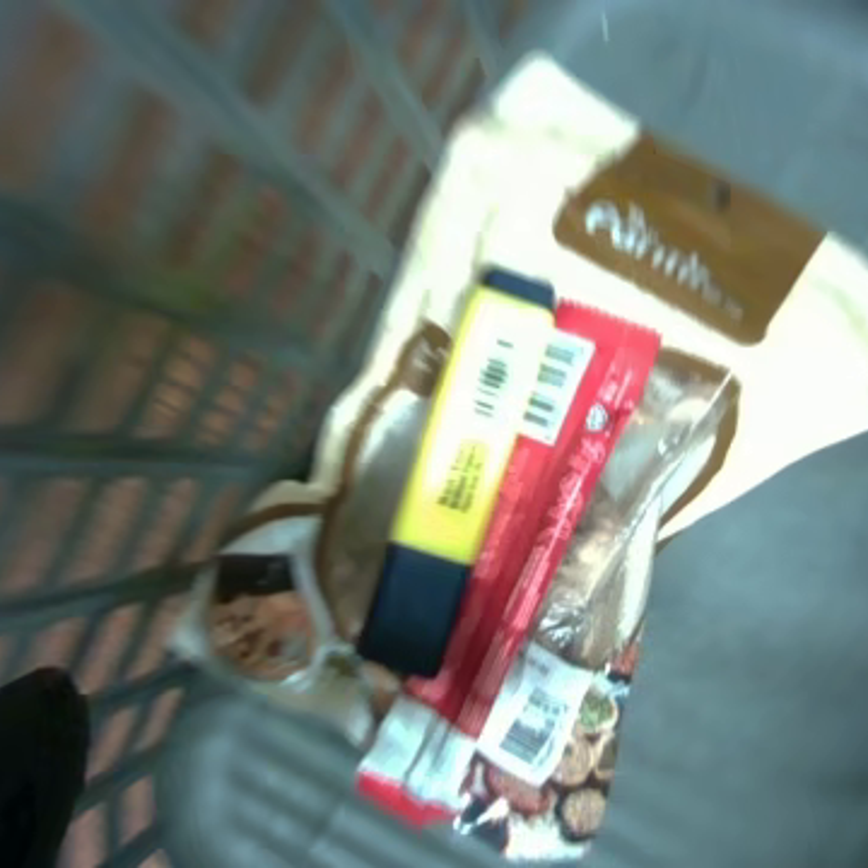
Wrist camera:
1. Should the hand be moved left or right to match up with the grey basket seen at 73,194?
left
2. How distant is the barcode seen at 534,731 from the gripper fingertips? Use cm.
13.8cm
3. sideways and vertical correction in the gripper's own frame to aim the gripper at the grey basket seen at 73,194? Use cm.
left: 7.0cm, up: 5.2cm
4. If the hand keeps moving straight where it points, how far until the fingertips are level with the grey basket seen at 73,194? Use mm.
62mm
